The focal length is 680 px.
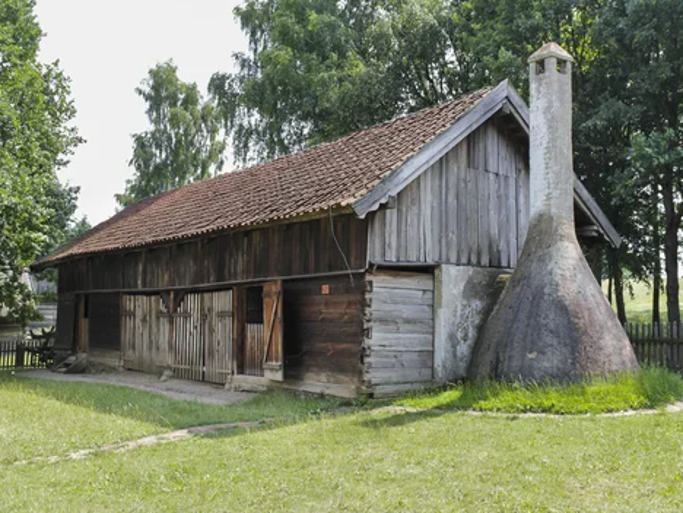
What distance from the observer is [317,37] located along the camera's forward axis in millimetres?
30499

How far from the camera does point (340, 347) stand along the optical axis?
42.9ft

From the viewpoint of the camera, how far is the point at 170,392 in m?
15.4

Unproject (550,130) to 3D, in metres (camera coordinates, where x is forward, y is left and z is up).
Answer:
(12.88, -4.05, 2.42)

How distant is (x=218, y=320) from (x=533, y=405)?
8.49 m

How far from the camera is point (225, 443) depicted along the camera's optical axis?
9231 millimetres

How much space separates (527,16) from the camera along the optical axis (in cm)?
2190

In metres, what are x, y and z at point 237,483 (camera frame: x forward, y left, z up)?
(7.22, 1.09, -2.37)

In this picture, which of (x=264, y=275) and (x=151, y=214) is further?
(x=151, y=214)

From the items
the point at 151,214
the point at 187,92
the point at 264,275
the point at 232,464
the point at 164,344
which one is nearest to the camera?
the point at 232,464

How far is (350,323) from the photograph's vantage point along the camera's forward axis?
42.2 ft

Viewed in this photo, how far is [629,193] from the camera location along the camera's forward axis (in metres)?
20.1

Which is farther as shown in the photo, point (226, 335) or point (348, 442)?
point (226, 335)

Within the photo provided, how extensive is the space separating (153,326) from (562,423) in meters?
13.0

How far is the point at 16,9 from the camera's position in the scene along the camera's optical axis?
30.0m

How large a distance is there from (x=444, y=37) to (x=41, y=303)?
2987 cm

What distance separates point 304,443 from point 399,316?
14.5 feet

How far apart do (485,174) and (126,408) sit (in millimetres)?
8492

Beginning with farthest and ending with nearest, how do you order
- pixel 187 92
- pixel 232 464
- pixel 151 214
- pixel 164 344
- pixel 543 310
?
pixel 187 92
pixel 151 214
pixel 164 344
pixel 543 310
pixel 232 464

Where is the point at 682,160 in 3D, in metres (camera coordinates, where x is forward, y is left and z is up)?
(18.30, -9.43, 2.66)

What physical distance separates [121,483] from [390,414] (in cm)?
473

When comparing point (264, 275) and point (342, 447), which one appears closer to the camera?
point (342, 447)

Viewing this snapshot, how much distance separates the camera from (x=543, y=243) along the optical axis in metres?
12.2
